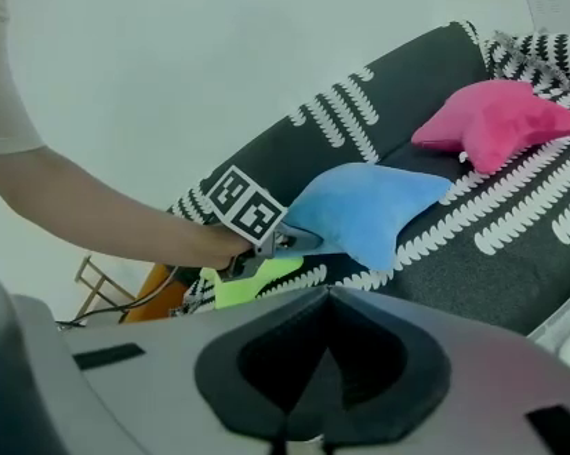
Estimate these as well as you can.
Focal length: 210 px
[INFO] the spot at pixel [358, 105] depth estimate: 0.552 meters
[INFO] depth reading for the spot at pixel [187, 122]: 0.682 meters
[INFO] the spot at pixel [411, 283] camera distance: 0.299 meters
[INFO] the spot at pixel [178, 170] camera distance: 0.792 meters
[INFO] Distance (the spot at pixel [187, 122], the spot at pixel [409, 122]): 0.771 meters
